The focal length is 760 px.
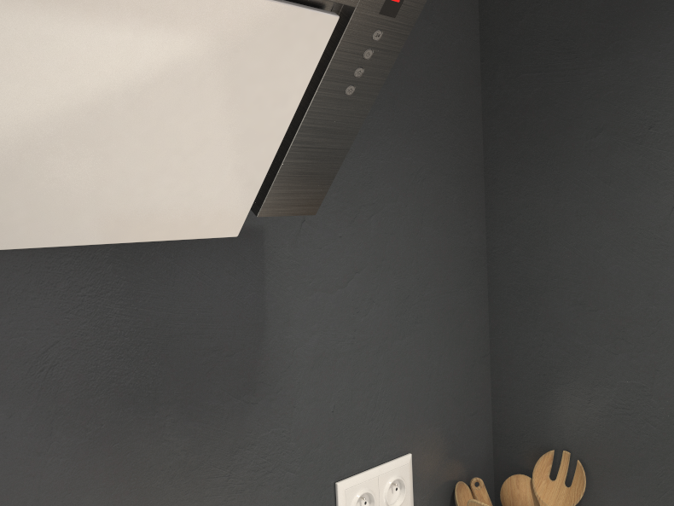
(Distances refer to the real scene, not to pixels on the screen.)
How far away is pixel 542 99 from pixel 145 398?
0.70 metres

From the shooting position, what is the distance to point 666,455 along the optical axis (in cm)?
100

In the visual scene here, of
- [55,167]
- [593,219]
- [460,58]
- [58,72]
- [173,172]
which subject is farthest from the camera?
[460,58]

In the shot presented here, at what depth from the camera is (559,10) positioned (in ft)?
3.52

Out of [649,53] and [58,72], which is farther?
[649,53]

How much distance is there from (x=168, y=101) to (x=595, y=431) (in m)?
0.79

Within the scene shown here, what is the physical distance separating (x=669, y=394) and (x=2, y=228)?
84 centimetres

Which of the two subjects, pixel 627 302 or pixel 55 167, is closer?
pixel 55 167

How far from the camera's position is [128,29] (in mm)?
529

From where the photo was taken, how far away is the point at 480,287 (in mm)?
1174

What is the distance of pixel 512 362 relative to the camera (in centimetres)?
116

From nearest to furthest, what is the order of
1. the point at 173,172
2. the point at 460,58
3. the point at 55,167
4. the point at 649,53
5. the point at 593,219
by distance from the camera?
1. the point at 55,167
2. the point at 173,172
3. the point at 649,53
4. the point at 593,219
5. the point at 460,58

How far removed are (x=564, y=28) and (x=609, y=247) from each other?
0.32m

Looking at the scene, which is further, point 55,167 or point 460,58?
point 460,58

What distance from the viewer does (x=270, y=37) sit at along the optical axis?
61 cm

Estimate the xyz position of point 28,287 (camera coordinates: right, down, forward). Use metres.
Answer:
(-0.27, 0.03, 0.68)

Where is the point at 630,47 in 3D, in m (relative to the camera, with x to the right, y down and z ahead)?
(0.39, -0.28, 1.00)

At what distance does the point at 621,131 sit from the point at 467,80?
0.25m

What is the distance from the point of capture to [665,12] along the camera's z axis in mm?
969

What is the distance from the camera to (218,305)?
0.82 metres

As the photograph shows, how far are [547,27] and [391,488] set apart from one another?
27.1 inches

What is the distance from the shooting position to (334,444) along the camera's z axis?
95cm

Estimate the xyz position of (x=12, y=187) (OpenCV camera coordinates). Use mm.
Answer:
(-236, -48, 561)
